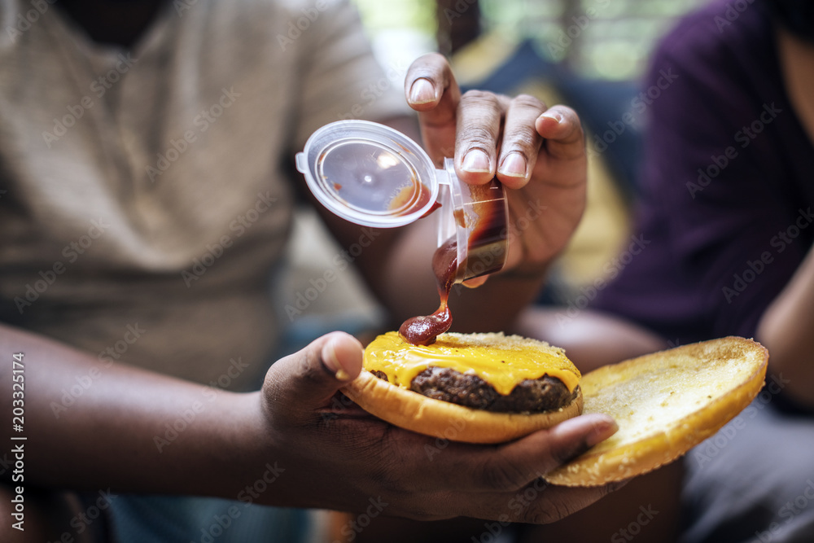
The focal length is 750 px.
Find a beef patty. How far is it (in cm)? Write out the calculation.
Pixel: (487, 393)
Edge pixels: (371, 372), (571, 400)
Size in pixels = √((571 - 371)² + (400 - 372)²) = 202 px
True size ≈ 8.7 cm
Depth = focal length × true size / size in pixels = 750 × 8.7 / 202 = 32.3 cm
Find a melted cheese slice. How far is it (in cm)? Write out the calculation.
Pixel: (472, 358)
Edge pixels: (365, 353), (578, 370)
Size in pixels = √((578 - 365)² + (370 - 353)²) = 214 px
True size ≈ 9.7 cm
Depth = focal length × true size / size in pixels = 750 × 9.7 / 214 = 34.0 cm
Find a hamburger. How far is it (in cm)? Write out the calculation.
Pixel: (557, 394)
Edge pixels: (346, 387), (746, 404)
Size in pixels = √((746 - 346)² + (404 - 387)²) = 400 px
True size ≈ 17.4 cm
Depth = focal length × true size / size in pixels = 750 × 17.4 / 400 = 32.6 cm
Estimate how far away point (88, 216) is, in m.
0.468
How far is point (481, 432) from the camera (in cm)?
31.3
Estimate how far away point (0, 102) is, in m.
0.453
